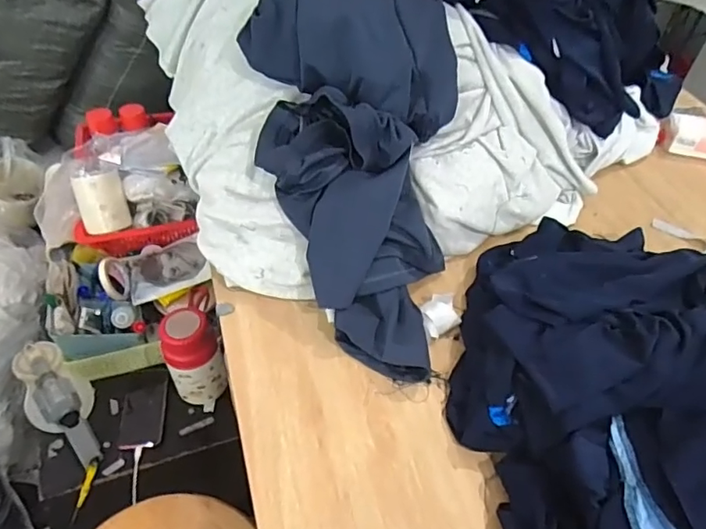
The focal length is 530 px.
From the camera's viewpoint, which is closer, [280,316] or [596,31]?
[280,316]

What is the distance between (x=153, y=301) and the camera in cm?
106.1

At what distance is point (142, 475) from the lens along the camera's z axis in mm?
935

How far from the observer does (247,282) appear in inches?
30.06

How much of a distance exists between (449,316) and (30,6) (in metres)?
1.72

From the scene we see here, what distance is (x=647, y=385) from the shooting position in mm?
600

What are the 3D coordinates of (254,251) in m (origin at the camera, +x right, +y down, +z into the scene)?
(-0.144, -0.019, 0.771)

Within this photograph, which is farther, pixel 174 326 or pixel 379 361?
pixel 174 326

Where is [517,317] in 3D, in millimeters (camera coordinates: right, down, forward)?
(211, 69, 679)

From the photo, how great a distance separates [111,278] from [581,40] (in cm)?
100.3

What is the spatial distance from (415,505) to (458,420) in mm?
115

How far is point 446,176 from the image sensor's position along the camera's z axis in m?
0.84

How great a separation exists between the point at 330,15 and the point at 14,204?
1.21m

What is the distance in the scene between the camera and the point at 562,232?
787 mm

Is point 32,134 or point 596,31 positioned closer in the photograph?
point 596,31

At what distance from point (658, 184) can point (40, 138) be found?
2.14 metres

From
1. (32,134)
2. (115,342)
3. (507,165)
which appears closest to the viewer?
(507,165)

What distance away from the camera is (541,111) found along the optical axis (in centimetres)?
89.1

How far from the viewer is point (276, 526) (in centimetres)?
56.4

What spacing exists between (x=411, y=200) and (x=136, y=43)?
1528mm

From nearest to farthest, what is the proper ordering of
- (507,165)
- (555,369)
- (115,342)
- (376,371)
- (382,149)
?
(555,369)
(376,371)
(382,149)
(507,165)
(115,342)

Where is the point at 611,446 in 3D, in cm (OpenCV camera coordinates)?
(28.3, 19.9, 57.8)

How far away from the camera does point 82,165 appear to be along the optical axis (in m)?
1.11
